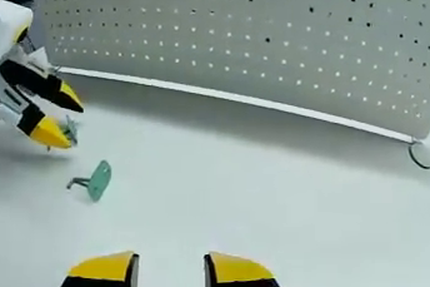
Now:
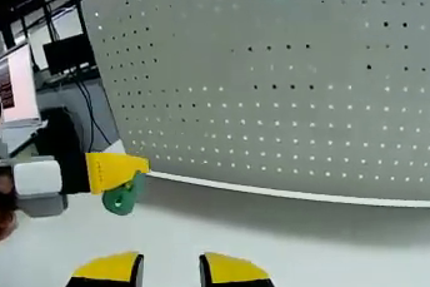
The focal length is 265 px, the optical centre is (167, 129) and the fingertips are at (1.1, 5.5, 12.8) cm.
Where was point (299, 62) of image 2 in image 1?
out of view
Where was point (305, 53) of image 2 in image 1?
out of view
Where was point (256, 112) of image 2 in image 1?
[190, 14]
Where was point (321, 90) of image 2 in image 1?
out of view
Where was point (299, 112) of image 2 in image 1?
[234, 12]
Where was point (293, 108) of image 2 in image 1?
[225, 4]
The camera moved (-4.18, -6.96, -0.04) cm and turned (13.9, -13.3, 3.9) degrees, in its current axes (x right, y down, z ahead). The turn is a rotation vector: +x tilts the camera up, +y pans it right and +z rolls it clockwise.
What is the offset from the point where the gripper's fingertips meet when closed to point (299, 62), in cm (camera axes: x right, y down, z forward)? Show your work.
Same point in image 1: out of view, so can't triangulate
Depth by eye ≈ 28.9 cm
Right of the camera ≈ 16.2 cm
Down from the camera ≈ -8.3 cm
From the fingertips = (right, down, depth) − fingertips = (16.2, -8.3, 28.9) − (1.1, 5.5, 12.8) = (15.1, -13.8, 16.1) cm
Between the fingers? no
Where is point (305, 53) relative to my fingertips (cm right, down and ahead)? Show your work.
Same point in image 1: out of view, so can't triangulate
Depth by eye ≈ 27.9 cm
Right of the camera ≈ 16.7 cm
Down from the camera ≈ -9.2 cm
From the fingertips = (right, down, depth) − fingertips = (16.7, -9.2, 27.9) − (1.1, 5.5, 12.8) = (15.6, -14.7, 15.1) cm
Between the fingers? no
